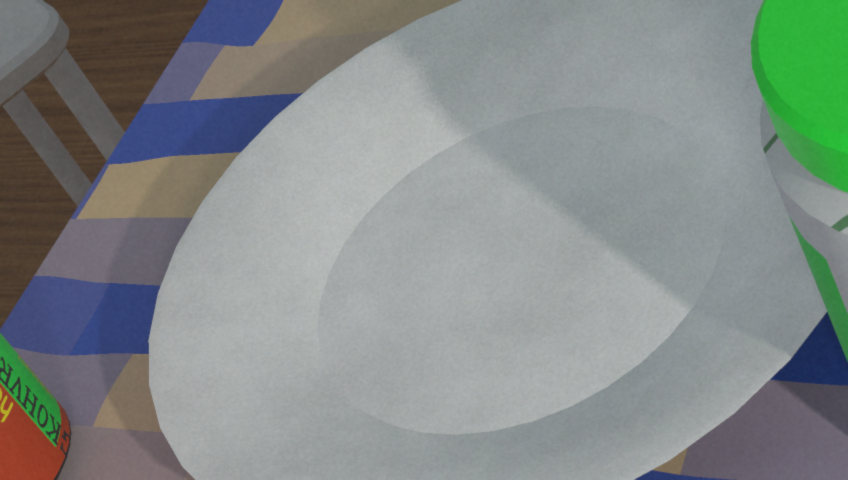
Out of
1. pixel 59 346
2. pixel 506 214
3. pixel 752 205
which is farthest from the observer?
pixel 59 346

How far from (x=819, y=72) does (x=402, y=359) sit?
17.1cm

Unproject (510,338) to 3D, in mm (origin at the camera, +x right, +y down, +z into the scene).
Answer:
(21, 24, 461)

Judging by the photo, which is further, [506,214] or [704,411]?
[506,214]

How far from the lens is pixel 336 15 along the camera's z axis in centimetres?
60.0

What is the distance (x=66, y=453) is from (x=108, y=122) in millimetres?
1226

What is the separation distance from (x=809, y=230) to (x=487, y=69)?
200 millimetres

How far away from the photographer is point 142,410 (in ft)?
1.66

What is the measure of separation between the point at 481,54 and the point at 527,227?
0.222 feet

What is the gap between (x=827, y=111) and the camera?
12.69 inches

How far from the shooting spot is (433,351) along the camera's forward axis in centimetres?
46.9

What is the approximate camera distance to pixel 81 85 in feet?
5.48

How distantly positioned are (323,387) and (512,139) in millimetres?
90

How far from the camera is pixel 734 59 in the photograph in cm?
48.6

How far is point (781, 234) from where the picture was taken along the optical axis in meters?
0.44

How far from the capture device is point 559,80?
0.52 metres

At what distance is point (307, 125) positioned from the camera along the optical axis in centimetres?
53.7

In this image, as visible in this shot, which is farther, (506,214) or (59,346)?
(59,346)

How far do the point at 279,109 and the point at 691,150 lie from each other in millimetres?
148

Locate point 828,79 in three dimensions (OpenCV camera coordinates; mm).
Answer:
(70, -28, 328)

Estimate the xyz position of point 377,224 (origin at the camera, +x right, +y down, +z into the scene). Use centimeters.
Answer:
(-1.3, -0.4, 51.3)

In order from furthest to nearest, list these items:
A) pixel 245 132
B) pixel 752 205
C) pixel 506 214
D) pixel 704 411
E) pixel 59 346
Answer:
pixel 245 132 > pixel 59 346 > pixel 506 214 > pixel 752 205 > pixel 704 411

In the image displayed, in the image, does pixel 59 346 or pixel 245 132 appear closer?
pixel 59 346
